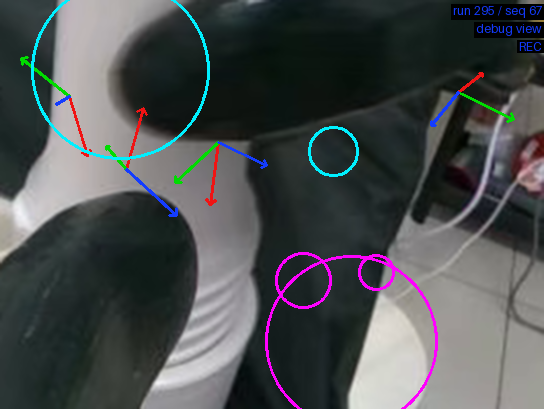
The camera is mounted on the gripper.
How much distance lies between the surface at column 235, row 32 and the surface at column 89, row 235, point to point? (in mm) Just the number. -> 46
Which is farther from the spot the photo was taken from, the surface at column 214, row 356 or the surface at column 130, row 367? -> surface at column 214, row 356
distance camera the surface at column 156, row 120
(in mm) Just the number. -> 123
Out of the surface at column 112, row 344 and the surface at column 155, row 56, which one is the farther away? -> surface at column 155, row 56
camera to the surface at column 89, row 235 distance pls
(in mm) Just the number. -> 83
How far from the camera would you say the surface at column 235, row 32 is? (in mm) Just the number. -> 118
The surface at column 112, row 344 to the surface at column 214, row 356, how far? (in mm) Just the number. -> 113
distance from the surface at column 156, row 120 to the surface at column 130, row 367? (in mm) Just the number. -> 50
